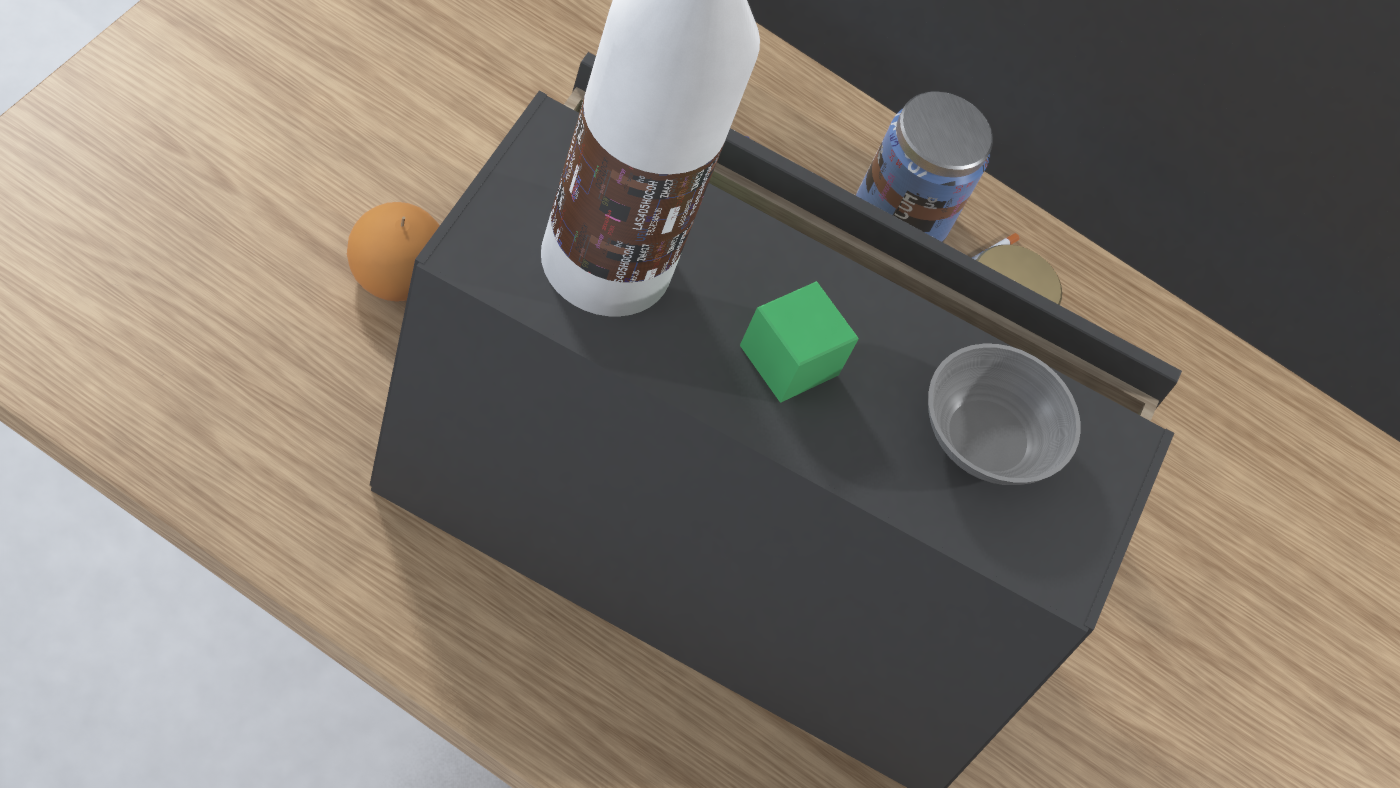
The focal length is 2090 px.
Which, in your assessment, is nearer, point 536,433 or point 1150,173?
point 536,433

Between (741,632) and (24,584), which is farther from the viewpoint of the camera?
(24,584)

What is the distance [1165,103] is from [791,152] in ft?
1.13

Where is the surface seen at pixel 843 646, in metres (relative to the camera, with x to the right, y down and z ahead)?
(0.100, 0.176, 1.457)

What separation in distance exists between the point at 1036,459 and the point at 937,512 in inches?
3.14

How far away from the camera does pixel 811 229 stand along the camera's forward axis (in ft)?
4.86

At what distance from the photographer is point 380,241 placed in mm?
1630

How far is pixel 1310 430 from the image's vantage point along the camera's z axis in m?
1.83

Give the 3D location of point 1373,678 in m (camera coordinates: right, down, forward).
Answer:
(0.554, 0.234, 1.716)

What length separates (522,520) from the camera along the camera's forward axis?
152.4cm

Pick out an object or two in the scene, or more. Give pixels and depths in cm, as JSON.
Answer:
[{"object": "bowl", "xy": [1003, 414], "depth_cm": 137.9}]

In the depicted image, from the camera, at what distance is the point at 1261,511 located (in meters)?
1.78

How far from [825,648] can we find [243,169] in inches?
25.21

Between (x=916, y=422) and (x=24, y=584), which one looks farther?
(x=24, y=584)

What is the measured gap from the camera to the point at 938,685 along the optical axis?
1439 mm

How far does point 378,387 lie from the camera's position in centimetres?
164.1

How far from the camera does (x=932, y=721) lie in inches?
58.24

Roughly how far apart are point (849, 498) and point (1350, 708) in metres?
0.60
